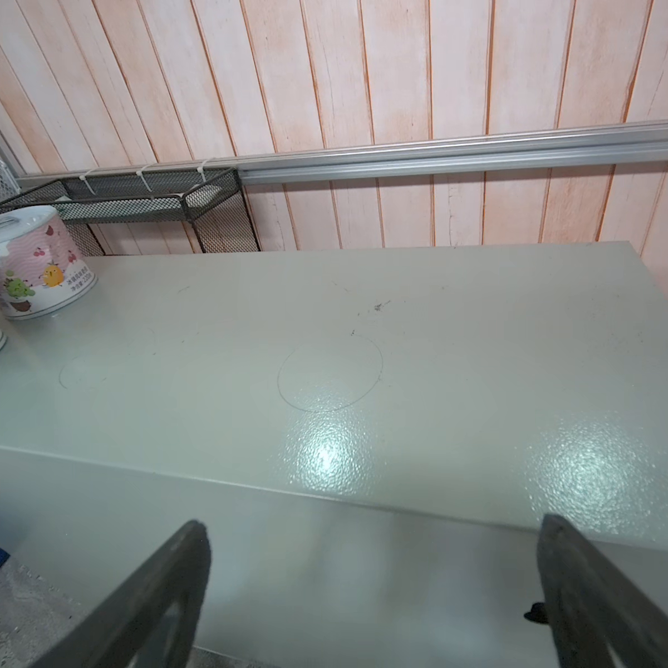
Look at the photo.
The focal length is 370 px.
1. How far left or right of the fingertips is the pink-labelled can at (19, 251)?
Left: 10.3 in.
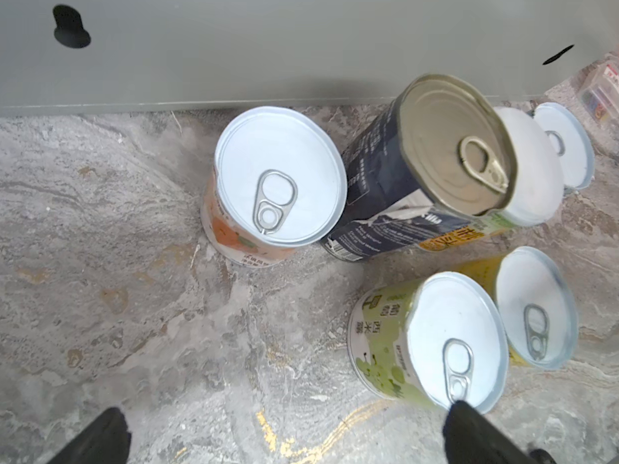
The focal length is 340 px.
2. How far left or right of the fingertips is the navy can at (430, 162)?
Right: 2.8 in.
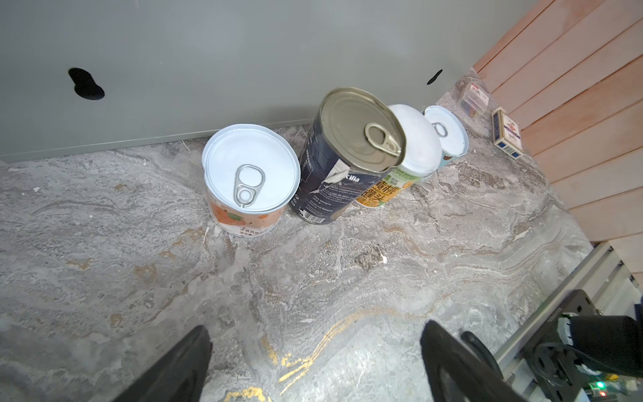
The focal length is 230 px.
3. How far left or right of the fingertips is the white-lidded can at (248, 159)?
Left: 2.0 in.
